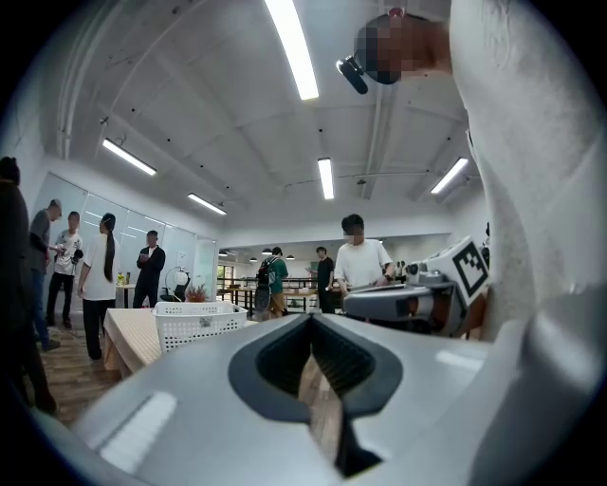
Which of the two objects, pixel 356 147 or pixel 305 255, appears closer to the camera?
pixel 356 147

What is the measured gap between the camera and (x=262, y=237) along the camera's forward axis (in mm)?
4620

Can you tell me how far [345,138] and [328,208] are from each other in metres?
2.19

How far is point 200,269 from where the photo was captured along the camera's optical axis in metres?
4.05

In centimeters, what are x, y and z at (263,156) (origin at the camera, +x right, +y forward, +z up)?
(-99.6, 294.5, 199.1)

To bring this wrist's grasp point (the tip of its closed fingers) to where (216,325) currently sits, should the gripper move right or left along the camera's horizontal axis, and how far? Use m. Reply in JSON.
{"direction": "left", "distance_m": 0.339}

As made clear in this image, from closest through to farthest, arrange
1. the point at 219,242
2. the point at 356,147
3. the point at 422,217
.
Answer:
the point at 356,147, the point at 422,217, the point at 219,242

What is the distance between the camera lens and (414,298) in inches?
4.95

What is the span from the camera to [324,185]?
267.3 cm

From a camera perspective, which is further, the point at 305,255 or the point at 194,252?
the point at 305,255

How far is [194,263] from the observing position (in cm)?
383.8

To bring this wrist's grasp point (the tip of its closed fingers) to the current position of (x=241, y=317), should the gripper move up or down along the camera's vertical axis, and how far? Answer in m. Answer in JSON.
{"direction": "down", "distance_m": 0.245}

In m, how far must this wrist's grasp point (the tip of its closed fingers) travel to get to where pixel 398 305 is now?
0.09

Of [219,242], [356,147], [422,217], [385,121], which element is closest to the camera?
[385,121]

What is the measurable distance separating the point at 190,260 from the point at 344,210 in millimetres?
4987

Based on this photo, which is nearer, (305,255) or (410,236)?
(410,236)

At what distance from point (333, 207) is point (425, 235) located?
3053 mm

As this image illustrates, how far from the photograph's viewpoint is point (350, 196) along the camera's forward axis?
4.31 metres

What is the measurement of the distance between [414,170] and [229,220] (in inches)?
245.43

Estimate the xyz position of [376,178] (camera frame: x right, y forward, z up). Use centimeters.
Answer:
(172.6, 317.8, 157.1)

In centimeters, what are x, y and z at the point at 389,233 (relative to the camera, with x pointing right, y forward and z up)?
(242.1, 383.9, 24.1)

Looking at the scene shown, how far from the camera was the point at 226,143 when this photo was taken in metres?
2.44

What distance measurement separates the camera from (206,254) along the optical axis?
4304 millimetres

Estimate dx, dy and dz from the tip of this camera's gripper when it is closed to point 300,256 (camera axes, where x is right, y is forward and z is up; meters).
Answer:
(-0.254, 5.566, -0.528)

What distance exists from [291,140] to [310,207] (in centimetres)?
221.4

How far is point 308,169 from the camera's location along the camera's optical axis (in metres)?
3.43

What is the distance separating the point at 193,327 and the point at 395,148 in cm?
382.6
